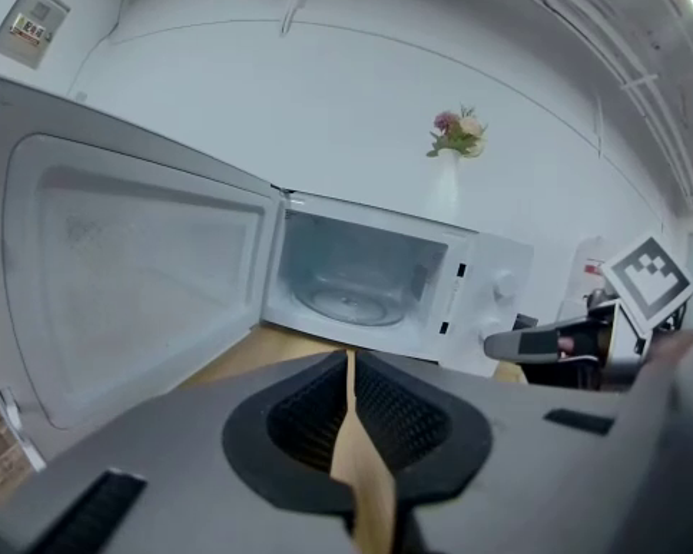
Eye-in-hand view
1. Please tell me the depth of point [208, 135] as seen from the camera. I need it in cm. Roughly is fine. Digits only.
88
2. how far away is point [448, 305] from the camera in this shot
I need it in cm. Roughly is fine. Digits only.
35
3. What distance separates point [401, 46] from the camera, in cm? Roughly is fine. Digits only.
82
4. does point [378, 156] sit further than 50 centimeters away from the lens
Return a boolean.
true
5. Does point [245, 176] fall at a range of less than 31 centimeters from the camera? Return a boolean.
true
